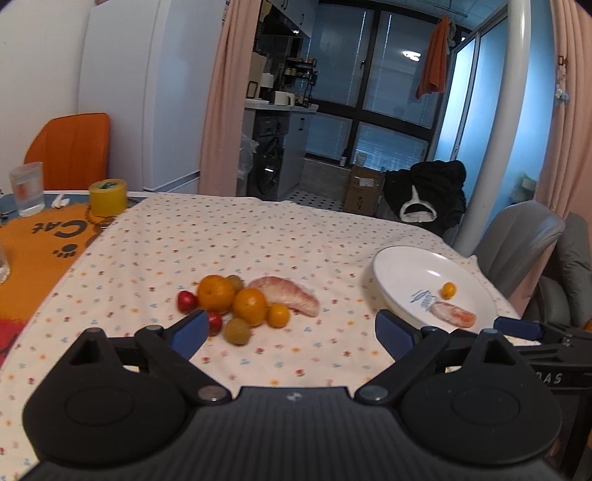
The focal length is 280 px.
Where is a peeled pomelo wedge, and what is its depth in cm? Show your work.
Pixel: (288, 294)
Opposite edges: (248, 282), (319, 304)
Size in the image = √((319 - 248)² + (304 - 282)²) = 74 px
True size ≈ 8.7 cm
Distance from the camera = focal length · true size / size in the image = 280 · 8.7 / 74 = 32.9 cm
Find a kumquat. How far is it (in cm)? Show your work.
Pixel: (278, 315)
Opposite edges: (267, 314), (290, 318)
Size in the image = √((290 - 267)² + (318 - 314)²) = 23 px
True size ≈ 2.5 cm
Distance from the camera = focal length · true size / size in the image = 280 · 2.5 / 23 = 30.4 cm
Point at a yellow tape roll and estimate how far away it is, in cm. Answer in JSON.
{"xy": [107, 197], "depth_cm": 41.0}
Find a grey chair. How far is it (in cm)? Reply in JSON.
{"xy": [518, 240], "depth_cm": 90.5}
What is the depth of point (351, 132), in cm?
264.8
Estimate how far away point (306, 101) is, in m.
2.512
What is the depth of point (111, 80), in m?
0.744
